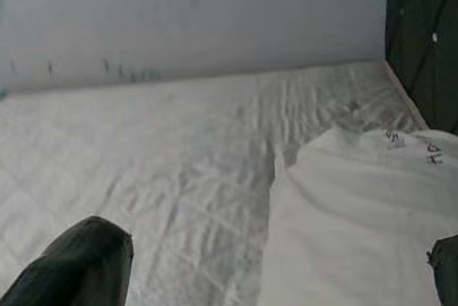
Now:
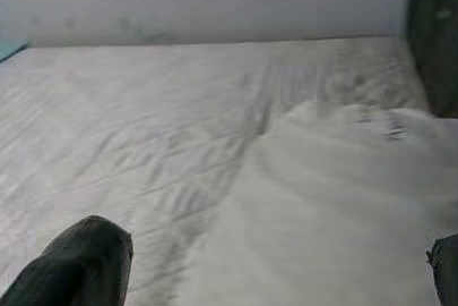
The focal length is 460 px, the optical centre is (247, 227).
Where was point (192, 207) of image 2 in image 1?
[219, 245]
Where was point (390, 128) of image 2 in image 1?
[428, 151]
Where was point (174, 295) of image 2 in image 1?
out of view
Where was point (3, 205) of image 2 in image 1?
[18, 261]
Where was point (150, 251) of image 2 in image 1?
[188, 295]
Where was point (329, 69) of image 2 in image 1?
[321, 96]
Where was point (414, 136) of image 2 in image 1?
[451, 157]
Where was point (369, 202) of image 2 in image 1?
[434, 227]
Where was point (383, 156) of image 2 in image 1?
[430, 180]
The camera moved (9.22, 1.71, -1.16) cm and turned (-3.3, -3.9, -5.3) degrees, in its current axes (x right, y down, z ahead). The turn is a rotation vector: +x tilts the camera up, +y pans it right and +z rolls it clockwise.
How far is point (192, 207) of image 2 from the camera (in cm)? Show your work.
Match in image 1: (219, 245)
Lens distortion: small
With the camera's turn undone = (219, 245) rotated by (3.3, 3.9, 5.3) degrees = (250, 217)
Disparity in x = 250 − 192 = 58 px
Pixels from centre = 250 − 247 = 3 px
Depth = (focal length × move right − pixels from centre × move ahead) / disparity = (460 × 9.22 − 3 × (-1.16)) / 58 = (4241.2 − (-3.48)) / 58 = 4244.68 / 58 = 73.2 cm
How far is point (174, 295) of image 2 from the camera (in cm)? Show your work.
Match in image 1: out of view, so can't triangulate
Depth ≈ 59.7 cm
